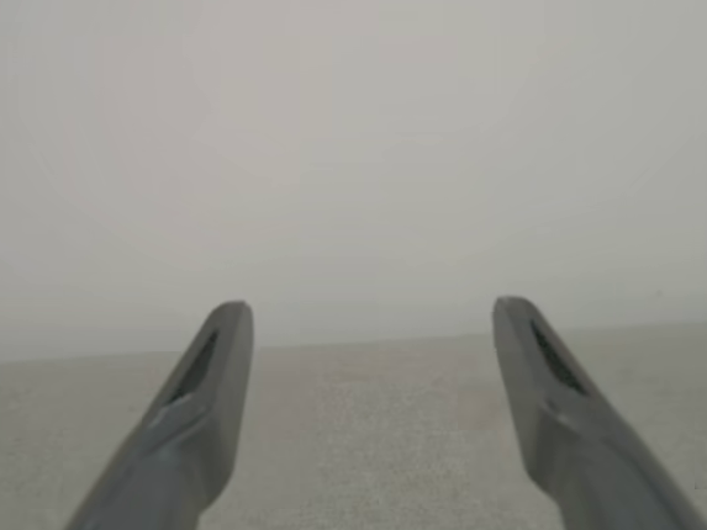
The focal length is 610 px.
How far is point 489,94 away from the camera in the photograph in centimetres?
54.3

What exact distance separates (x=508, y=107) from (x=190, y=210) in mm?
306

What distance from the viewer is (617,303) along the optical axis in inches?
26.68

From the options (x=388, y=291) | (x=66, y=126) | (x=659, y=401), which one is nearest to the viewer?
(x=659, y=401)

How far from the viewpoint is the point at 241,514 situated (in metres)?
0.305

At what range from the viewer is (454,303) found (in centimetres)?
63.7

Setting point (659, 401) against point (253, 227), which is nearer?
point (659, 401)

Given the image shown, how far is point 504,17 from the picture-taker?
1.693ft

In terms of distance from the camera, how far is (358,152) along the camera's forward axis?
1.791 feet

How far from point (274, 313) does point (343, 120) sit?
201mm

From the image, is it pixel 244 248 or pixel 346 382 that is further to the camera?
pixel 244 248

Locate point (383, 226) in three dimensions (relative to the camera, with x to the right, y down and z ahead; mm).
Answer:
(29, -39, 583)

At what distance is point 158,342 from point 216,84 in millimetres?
249

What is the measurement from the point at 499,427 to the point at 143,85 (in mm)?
375

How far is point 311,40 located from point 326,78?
0.111ft

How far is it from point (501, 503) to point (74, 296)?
418 millimetres

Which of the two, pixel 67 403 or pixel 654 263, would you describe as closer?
pixel 67 403

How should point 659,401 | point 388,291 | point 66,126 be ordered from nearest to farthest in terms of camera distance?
point 659,401 < point 66,126 < point 388,291

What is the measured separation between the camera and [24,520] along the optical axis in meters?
0.306

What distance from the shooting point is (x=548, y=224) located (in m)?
0.615

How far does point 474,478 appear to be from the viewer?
12.61 inches

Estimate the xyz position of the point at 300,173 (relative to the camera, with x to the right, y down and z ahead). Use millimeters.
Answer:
(-47, -85, 545)

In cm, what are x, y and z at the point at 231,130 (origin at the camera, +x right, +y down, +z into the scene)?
(-10.4, -11.8, 51.8)
